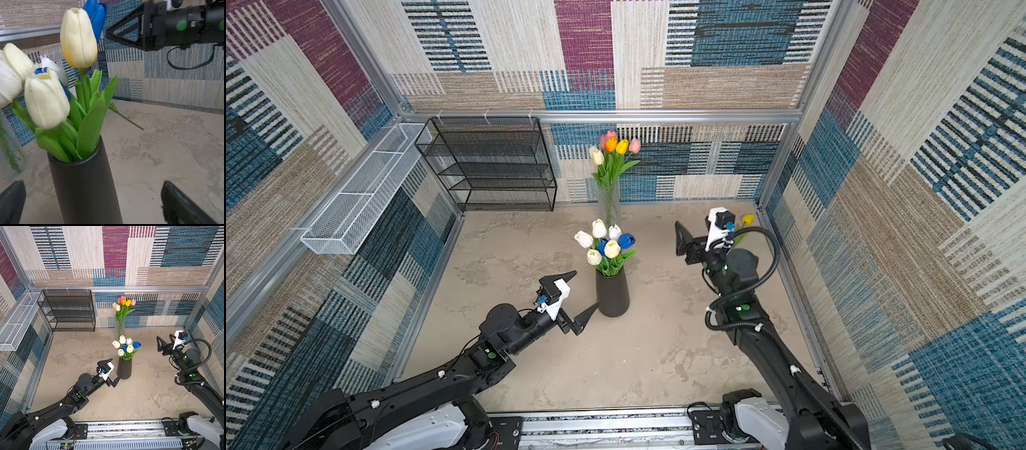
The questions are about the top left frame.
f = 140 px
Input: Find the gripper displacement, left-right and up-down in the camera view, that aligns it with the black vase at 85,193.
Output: 0.6 centimeters to the left / 7.3 centimeters down
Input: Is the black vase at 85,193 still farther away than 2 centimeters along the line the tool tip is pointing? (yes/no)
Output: Yes
